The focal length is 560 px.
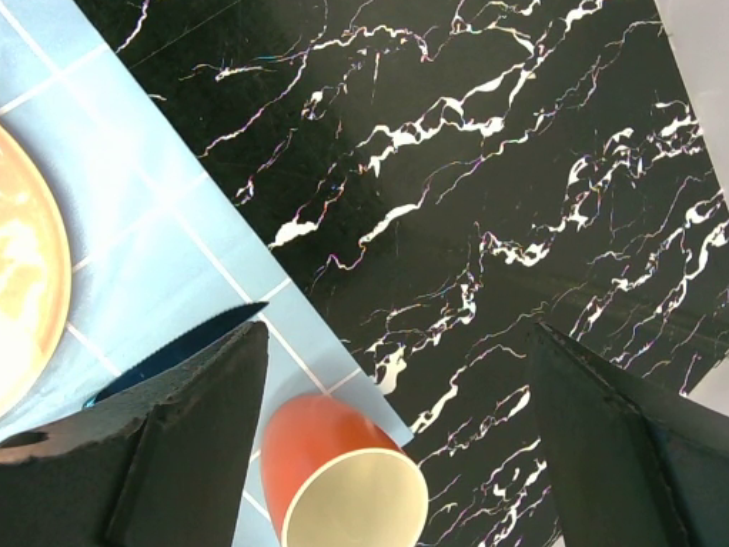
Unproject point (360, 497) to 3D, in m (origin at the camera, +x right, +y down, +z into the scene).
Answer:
(-0.002, 0.137, 0.344)

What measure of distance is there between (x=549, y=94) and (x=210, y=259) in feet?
0.893

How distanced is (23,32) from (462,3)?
0.258m

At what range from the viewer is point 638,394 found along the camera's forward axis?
0.091m

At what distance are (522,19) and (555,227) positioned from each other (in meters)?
0.158

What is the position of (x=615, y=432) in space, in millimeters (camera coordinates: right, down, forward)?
(40, 25, 87)

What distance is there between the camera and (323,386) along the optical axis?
0.385 meters

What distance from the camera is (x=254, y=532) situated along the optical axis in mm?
387

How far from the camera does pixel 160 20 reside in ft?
1.002

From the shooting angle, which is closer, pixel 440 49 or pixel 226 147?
pixel 226 147

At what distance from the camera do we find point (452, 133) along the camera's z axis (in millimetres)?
386

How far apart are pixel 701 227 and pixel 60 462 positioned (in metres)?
0.564

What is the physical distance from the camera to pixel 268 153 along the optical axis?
13.44 inches

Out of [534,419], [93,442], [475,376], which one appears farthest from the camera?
[534,419]

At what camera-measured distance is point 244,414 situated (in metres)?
0.132

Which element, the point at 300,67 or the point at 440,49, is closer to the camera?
the point at 300,67

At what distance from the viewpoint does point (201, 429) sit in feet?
0.343

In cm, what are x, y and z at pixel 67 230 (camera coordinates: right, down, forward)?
(-15.9, -2.3, 30.8)

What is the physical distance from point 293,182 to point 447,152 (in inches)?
4.40

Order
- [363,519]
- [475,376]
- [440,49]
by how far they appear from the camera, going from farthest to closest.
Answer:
[475,376]
[440,49]
[363,519]

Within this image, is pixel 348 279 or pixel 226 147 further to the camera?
pixel 348 279

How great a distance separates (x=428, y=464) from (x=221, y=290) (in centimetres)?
21.4

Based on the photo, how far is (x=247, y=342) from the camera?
135 mm
